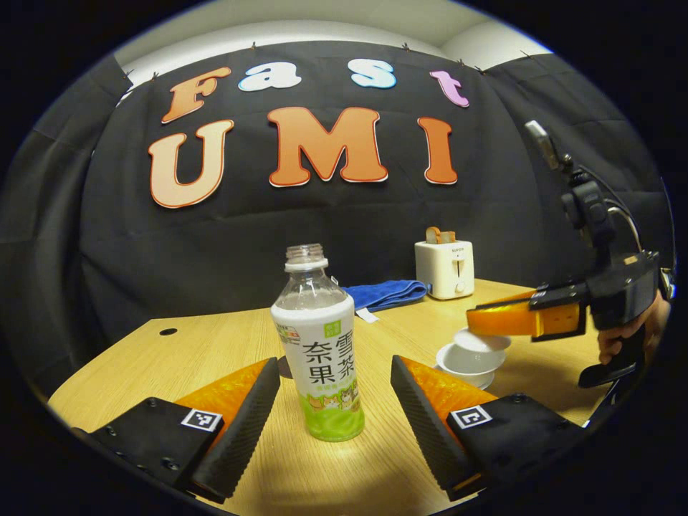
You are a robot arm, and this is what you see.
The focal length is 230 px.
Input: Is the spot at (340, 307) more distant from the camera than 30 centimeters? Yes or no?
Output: No
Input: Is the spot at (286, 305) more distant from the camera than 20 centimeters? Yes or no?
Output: No
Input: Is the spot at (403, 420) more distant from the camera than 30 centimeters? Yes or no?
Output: No
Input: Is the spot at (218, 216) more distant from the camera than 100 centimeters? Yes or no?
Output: No
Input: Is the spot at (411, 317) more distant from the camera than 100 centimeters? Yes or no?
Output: No
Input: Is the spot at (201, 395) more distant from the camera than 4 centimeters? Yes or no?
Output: Yes
